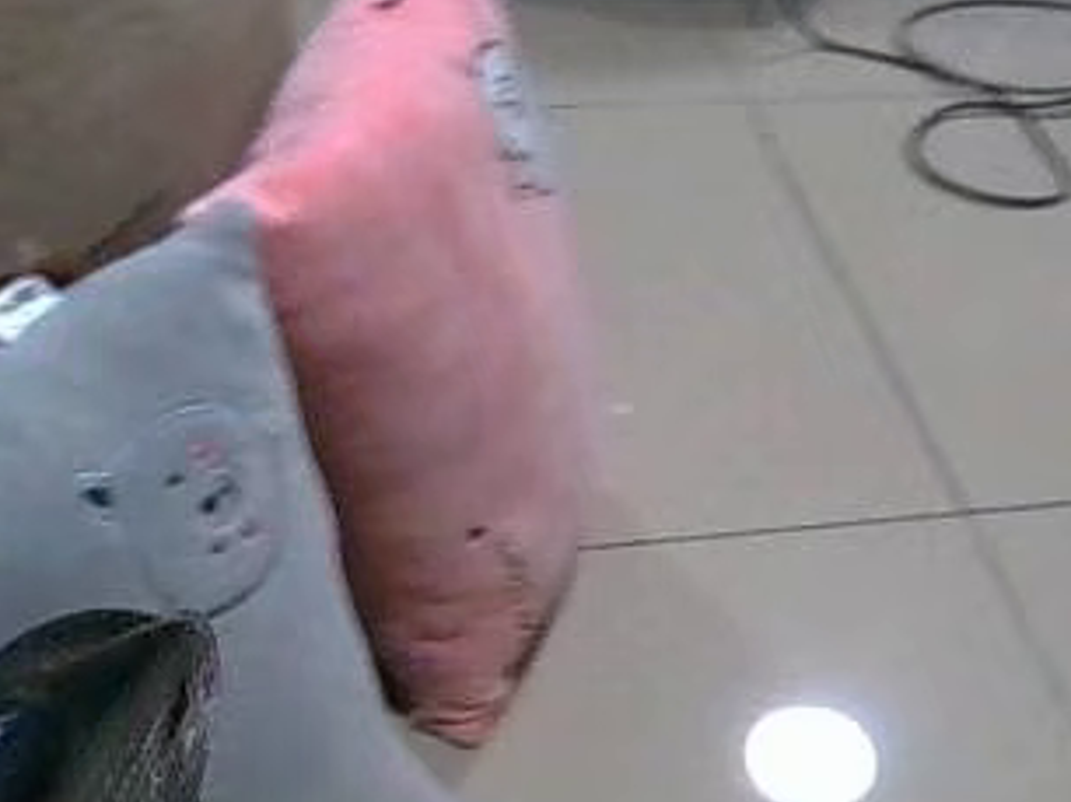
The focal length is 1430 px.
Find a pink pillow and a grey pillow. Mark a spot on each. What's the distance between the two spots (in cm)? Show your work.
Pink pillow: at (404, 201), depth ≈ 59.4 cm
Grey pillow: at (99, 464), depth ≈ 45.8 cm
Gap across the image ≈ 14.2 cm
Depth gap = 59.4 - 45.8 = 13.6 cm
Straight-line distance = √(gap across the image² + depth gap²) = √(14.2² + 13.6²) = 19.7 cm
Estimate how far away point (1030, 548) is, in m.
0.935
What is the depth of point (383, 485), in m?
0.645
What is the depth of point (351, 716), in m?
0.559
